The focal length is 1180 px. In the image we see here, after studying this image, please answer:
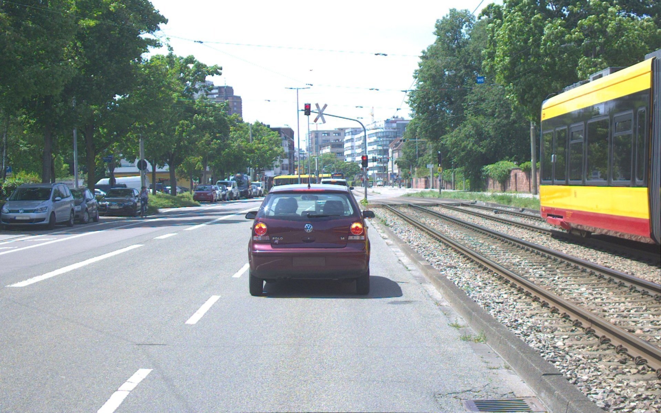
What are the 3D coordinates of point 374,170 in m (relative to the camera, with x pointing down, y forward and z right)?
(-1.99, 74.39, 2.93)

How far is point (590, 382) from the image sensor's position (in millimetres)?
8627

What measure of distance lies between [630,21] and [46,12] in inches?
1179

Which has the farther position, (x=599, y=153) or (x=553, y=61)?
(x=553, y=61)

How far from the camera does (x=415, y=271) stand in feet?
65.2

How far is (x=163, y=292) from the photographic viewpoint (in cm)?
1614

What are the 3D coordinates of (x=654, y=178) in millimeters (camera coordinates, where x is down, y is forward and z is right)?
(-385, 19303, 5341)

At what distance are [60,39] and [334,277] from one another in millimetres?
33000

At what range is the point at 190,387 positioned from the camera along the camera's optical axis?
886 cm

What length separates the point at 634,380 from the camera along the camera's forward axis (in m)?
9.11

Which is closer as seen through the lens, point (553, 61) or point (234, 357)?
point (234, 357)

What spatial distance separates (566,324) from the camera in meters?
12.5

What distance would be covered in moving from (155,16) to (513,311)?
147 ft

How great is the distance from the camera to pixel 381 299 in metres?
15.3

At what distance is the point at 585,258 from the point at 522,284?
577cm

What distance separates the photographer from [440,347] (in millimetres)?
10992

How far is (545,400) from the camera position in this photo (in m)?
8.43

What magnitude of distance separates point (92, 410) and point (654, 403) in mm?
3760

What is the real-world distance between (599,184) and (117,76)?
116 feet

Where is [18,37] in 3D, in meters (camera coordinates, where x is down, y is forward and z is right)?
(-5.78, 41.66, -10.94)

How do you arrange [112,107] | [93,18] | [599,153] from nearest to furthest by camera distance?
[599,153] → [93,18] → [112,107]

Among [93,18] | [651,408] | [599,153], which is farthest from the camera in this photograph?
[93,18]

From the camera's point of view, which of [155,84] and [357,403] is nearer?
[357,403]
